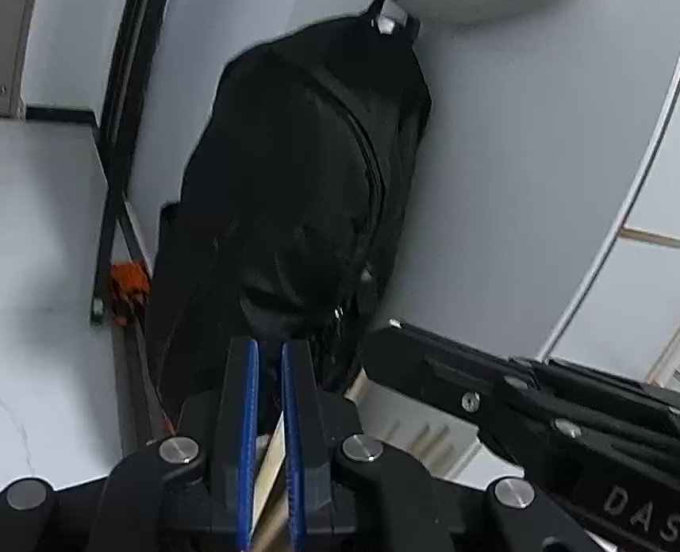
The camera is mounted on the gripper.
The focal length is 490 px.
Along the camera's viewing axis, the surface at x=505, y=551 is 61 mm out.
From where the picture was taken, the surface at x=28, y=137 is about 1651 mm away.
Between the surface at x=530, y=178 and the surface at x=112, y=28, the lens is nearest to the surface at x=530, y=178.
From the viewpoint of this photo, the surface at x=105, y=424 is 780 mm away.
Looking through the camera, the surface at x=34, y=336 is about 864 mm away.
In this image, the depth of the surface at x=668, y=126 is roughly 280 mm.
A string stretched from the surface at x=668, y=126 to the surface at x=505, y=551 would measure 336 mm.
